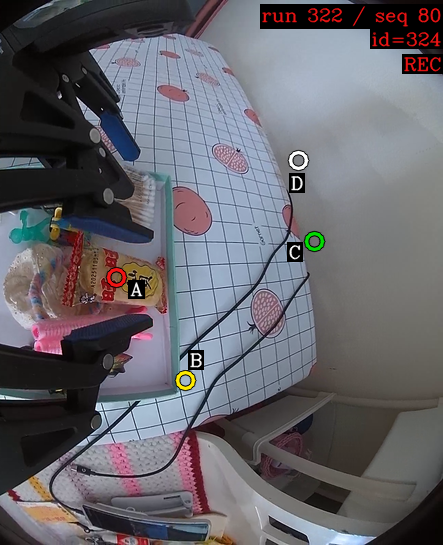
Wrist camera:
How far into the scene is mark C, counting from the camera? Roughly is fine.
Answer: approximately 15 inches
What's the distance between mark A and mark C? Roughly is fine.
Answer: approximately 15 inches
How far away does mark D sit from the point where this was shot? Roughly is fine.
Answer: approximately 16 inches
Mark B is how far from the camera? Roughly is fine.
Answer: approximately 8 inches
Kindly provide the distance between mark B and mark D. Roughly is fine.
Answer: approximately 19 inches
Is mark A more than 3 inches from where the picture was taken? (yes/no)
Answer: yes
